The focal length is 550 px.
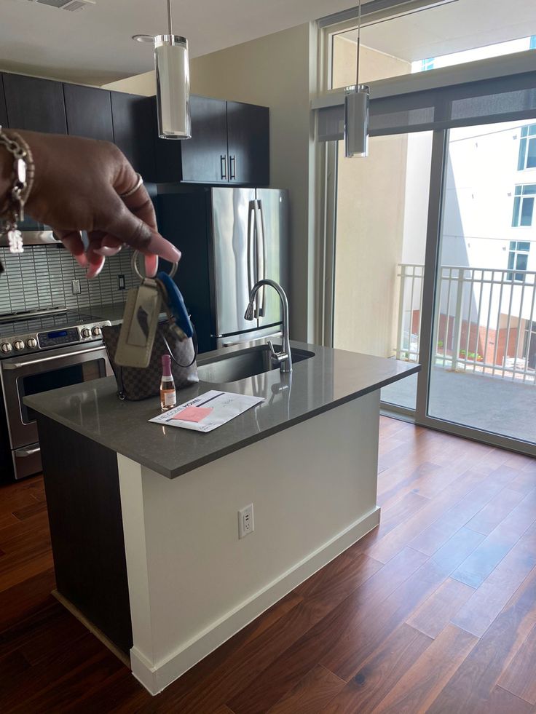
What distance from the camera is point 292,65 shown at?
13.5 feet

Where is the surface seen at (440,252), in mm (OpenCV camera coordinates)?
(1243, -757, 3943)

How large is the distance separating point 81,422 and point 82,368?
1.77m

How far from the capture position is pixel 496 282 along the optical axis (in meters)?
3.98

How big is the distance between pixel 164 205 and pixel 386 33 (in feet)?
6.49

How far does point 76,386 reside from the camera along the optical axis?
2.30 m

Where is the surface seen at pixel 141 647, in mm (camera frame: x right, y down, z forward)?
(-441, 1013, 1906)

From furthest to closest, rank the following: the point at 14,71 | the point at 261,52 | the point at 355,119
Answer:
the point at 261,52 → the point at 14,71 → the point at 355,119

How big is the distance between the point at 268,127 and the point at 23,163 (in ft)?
13.6

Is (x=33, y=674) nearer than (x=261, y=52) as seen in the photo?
Yes

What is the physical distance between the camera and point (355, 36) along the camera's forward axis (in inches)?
161

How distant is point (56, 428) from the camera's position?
82.9 inches

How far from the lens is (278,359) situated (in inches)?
97.2

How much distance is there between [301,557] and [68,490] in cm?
105

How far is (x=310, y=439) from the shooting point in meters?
2.34

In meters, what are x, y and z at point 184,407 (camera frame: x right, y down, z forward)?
(-0.31, 0.19, 2.02)

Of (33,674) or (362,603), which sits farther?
(362,603)

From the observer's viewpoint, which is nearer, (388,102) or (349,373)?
(349,373)

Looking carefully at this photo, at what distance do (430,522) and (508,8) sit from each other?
3.03 m

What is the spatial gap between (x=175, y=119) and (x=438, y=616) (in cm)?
209

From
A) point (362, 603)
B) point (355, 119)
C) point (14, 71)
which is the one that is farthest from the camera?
point (14, 71)

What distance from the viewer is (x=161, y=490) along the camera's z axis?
1775 mm

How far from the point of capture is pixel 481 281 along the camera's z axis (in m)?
4.05
